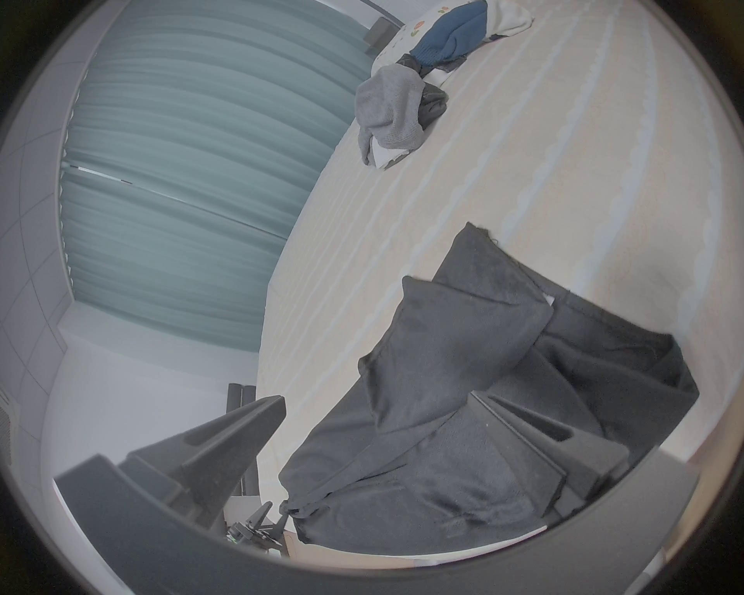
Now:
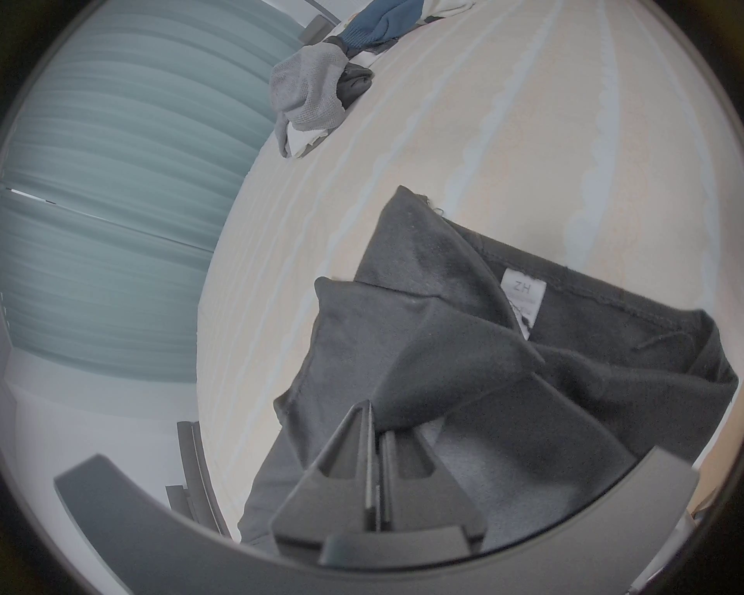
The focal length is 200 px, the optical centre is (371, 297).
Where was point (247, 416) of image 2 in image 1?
[319, 377]
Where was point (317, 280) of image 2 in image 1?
[404, 277]
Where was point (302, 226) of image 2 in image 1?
[388, 232]
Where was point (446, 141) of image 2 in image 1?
[506, 186]
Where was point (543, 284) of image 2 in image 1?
[552, 299]
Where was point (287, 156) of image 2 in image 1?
[369, 165]
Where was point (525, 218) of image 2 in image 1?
[549, 254]
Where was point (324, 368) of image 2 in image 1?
[403, 339]
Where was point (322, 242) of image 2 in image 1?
[407, 248]
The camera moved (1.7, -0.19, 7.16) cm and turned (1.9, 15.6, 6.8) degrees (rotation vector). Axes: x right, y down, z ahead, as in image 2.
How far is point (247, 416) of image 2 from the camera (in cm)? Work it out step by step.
Same point in image 1: (319, 377)
Lens distortion: too large to triangulate
Depth by eye ≈ 26.1 cm
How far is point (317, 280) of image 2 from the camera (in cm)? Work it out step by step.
Same point in image 1: (404, 277)
Lens distortion: small
Without the rotation = (404, 277) rotated by (-1.9, -15.6, -6.8) degrees = (347, 283)
Parallax in x = 347 - 317 = 30 px
Pixels from centre = 347 - 371 = -24 px
Depth = (focal length · move right - pixels from centre · move ahead) / parallax = (200 · 1.7 - (-24) · 7.16) / 30 = (340 - (-171.84)) / 30 = 511.84 / 30 = 17.1 cm
